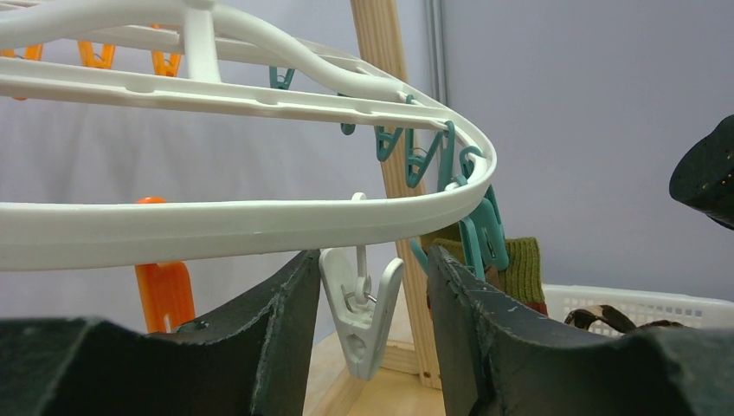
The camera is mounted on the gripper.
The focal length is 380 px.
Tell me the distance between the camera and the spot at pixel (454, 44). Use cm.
Around 83.0 centimeters
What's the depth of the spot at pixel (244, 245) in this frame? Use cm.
Around 10.1 centimeters
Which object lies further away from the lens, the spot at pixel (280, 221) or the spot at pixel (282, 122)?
The spot at pixel (282, 122)
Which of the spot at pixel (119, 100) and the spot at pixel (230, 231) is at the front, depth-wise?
The spot at pixel (230, 231)
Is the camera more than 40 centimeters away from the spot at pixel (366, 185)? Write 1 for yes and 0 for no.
1
